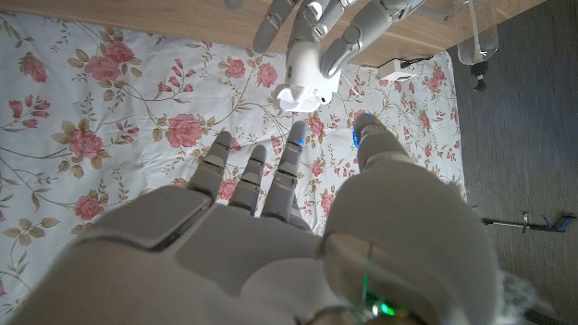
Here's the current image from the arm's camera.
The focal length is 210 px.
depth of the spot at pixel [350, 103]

752 millimeters

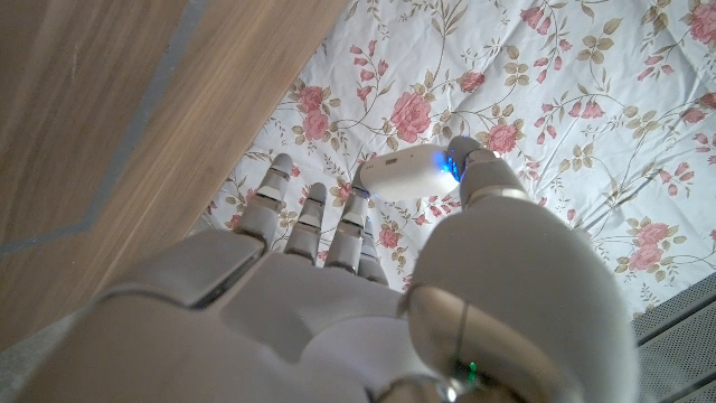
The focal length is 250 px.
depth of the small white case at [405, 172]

133 millimeters

